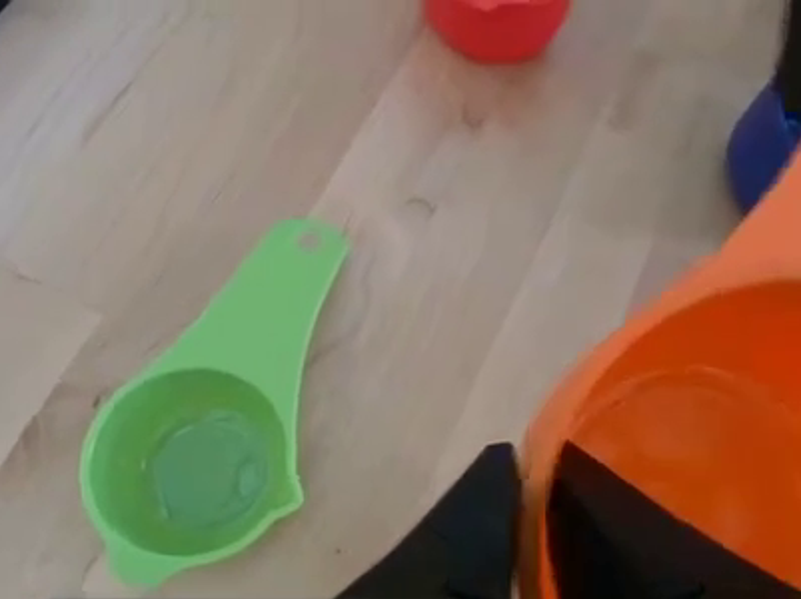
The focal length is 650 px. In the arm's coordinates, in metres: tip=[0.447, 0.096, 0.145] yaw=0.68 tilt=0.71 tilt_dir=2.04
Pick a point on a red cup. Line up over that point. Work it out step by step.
Red cup: pixel (498, 32)
Spot straight below the gripper: (433, 545)
Offset right in the picture ≈ 0.021 m
Offset up in the picture ≈ 0.216 m
Picture right, in the arm's axes = (cos(yaw), sin(yaw)) = (cos(0.68), sin(0.68)) = (0.778, 0.629)
Picture up, in the arm's axes = (-sin(yaw), cos(yaw)) = (-0.629, 0.778)
Move = offset right × picture right + offset up × picture up = 0.021 × (0.778, 0.629) + 0.216 × (-0.629, 0.778) = (-0.120, 0.181) m
Goal = tip + move = (0.447, 0.096) + (-0.120, 0.181) = (0.327, 0.277) m
Distance to move = √((-0.120)² + 0.181²) = 0.217 m
Already lined up (within 0.02 m)? 0.217 ≥ 0.02, so no
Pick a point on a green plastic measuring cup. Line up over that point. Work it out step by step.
Green plastic measuring cup: pixel (188, 468)
Spot straight below the gripper: (433, 545)
Offset right in the picture ≈ -0.090 m
Offset up in the picture ≈ 0.026 m
Picture right, in the arm's axes = (cos(yaw), sin(yaw)) = (cos(0.68), sin(0.68)) = (0.778, 0.629)
Picture up, in the arm's axes = (-sin(yaw), cos(yaw)) = (-0.629, 0.778)
Move = offset right × picture right + offset up × picture up = -0.090 × (0.778, 0.629) + 0.026 × (-0.629, 0.778) = (-0.086, -0.036) m
Goal = tip + move = (0.447, 0.096) + (-0.086, -0.036) = (0.361, 0.060) m
Distance to move = √((-0.086)² + (-0.036)²) = 0.093 m
Already lined up (within 0.02 m)? 0.093 ≥ 0.02, so no
